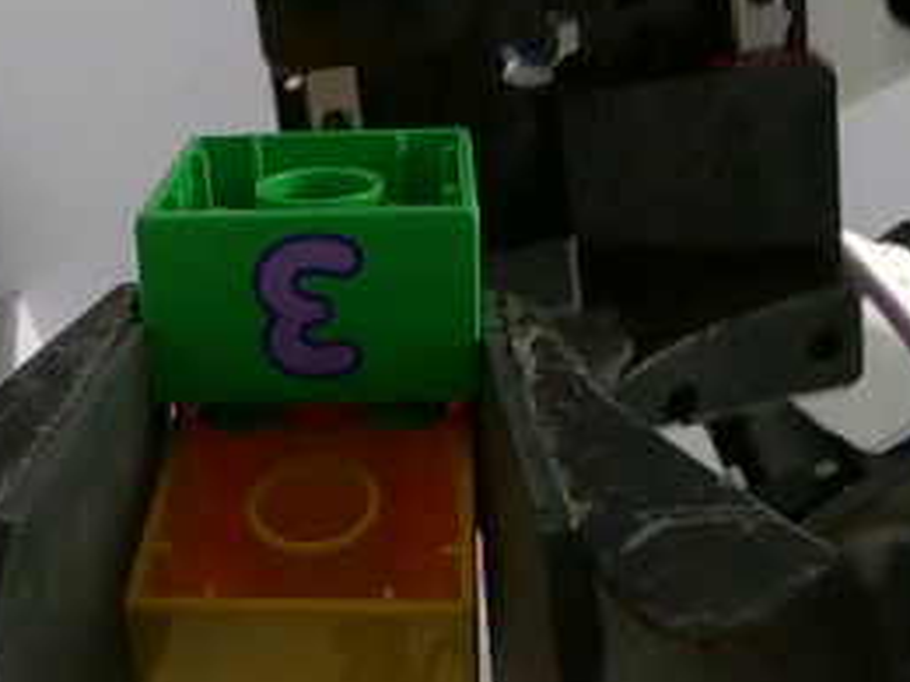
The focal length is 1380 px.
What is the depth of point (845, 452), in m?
0.52
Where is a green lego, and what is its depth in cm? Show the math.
Location: (306, 257)
Endpoints: (141, 269), (477, 264)
Size in the image = √((477 - 141)² + (269 - 264)²) = 336 px
Physical size ≈ 3.1 cm
Distance from the camera = focal length · physical size / size in the image = 1380 · 3.1 / 336 = 12.7 cm
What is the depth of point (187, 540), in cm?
12.4
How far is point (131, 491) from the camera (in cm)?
11.9
